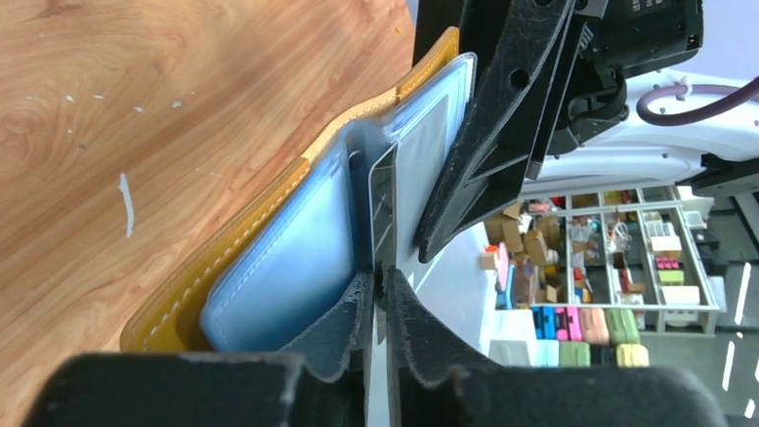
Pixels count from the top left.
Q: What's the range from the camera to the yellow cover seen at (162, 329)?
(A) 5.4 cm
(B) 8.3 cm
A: (B)
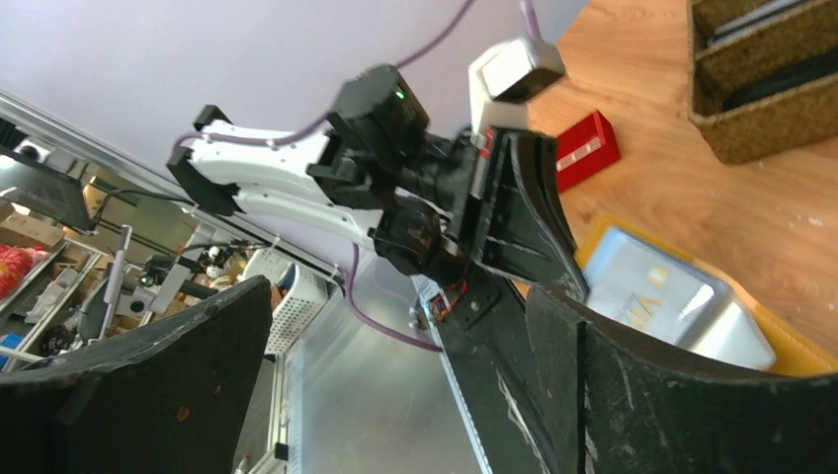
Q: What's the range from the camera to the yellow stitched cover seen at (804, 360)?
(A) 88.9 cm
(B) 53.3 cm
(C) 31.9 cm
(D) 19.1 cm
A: (D)
